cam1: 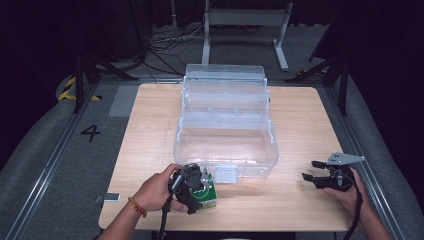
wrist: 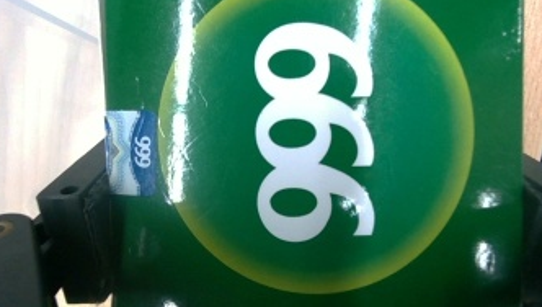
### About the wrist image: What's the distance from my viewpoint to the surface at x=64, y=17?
0.142 m

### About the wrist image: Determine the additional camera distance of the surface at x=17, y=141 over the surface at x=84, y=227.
0.078 m

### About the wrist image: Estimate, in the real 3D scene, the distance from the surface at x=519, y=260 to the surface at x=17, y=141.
0.174 m

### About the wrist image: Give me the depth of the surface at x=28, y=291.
0.053 m

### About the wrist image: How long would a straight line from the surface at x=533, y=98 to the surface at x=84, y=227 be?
0.154 m

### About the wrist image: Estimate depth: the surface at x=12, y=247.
0.062 m

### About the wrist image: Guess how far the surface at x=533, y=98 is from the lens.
0.133 m

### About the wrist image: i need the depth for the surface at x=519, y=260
0.072 m

